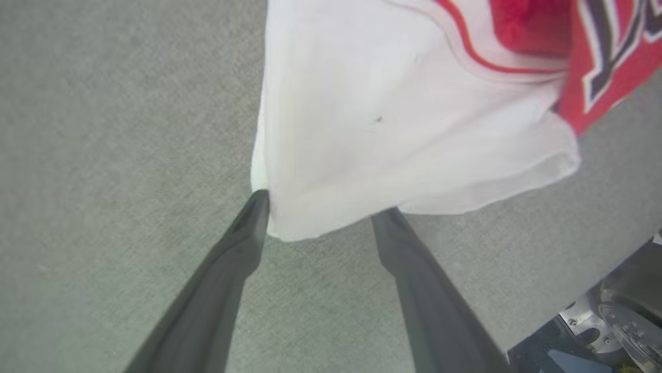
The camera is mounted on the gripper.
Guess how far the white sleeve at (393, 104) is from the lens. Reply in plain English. Measured from the camera, the white sleeve at (393, 104) is 12.2 cm away.
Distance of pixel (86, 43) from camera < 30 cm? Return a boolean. true
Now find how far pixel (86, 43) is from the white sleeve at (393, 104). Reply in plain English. Measured in 3D, the distance from the white sleeve at (393, 104) to pixel (86, 43) is 17.0 cm.
